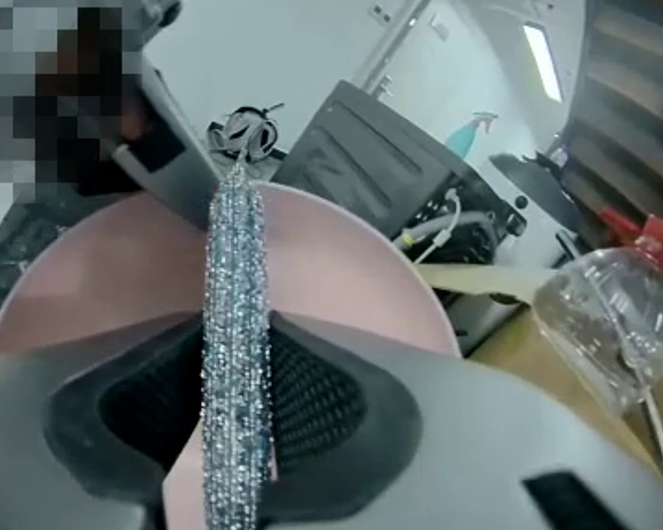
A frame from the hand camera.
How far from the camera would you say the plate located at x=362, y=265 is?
0.175 m
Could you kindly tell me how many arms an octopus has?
Eight arms
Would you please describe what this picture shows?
A gripper holds a long, glittery silver item over a round pink dish, with a grey box-like object, a teal spray bottle and a clear plastic container with a red top around it.
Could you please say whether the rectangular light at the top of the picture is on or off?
Switched on
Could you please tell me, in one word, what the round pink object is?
Plate
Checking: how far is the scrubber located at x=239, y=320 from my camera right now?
0.091 m
